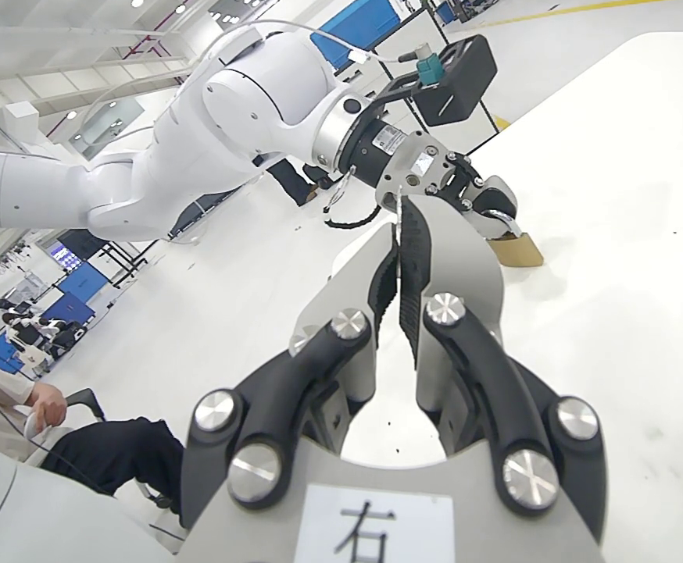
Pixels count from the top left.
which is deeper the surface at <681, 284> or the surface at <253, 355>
the surface at <253, 355>
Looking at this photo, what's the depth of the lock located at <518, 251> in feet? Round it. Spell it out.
one foot
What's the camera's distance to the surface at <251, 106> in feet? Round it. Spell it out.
one foot
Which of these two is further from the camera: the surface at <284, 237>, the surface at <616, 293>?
the surface at <284, 237>
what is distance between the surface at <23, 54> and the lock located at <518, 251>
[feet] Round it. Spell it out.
twenty-two feet
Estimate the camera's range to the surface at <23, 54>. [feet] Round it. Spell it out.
fifteen feet
